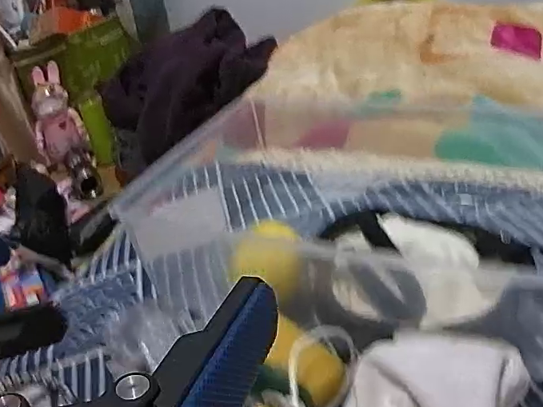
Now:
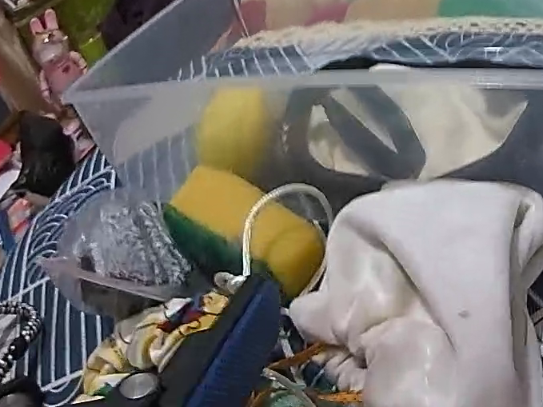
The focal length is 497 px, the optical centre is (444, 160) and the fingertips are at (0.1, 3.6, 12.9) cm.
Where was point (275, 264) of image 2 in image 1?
[311, 387]
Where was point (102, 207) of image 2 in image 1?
[146, 314]
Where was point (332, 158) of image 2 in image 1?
[349, 298]
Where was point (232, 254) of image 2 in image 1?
[274, 377]
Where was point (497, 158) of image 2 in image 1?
[487, 317]
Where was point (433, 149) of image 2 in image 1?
[433, 302]
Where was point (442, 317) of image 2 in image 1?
out of view
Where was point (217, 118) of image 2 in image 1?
[251, 251]
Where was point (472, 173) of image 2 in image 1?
[467, 328]
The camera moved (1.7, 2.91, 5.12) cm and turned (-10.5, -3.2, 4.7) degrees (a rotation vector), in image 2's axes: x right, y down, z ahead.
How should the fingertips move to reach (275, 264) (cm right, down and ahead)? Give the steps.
Match in image 1: (311, 387)
Lens distortion: large, but it has little effect on this depth
With the camera's turn undone = (311, 387) rotated by (10.5, 3.2, -4.7) degrees = (362, 291)
Parallax in x = 362 - 275 = 87 px
Pixels from centre = 362 - 444 = -82 px
Depth = (focal length * move right - pixels from centre * move ahead) / parallax = (497 * 1.7 - (-82) * 5.12) / 87 = (844.9 - (-419.84)) / 87 = 1264.74 / 87 = 14.5 cm
Right of the camera: about -5.2 cm
Down from the camera: about 3.2 cm
From the fingertips = (right, down, depth) - fingertips = (-5.2, 3.2, 14.5) - (0.1, 3.6, 12.9) = (-5.3, -0.4, 1.6) cm
Between the fingers? no
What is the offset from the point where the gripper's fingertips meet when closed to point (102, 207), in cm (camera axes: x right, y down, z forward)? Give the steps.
Match in image 1: (146, 314)
Lens distortion: too large to triangulate
Depth by eye: about 17.9 cm
Right of the camera: about -14.9 cm
Down from the camera: about 2.1 cm
From the fingertips = (right, down, depth) - fingertips = (-14.9, 2.1, 17.9) - (0.1, 3.6, 12.9) = (-15.0, -1.5, 5.0) cm
Between the fingers? no
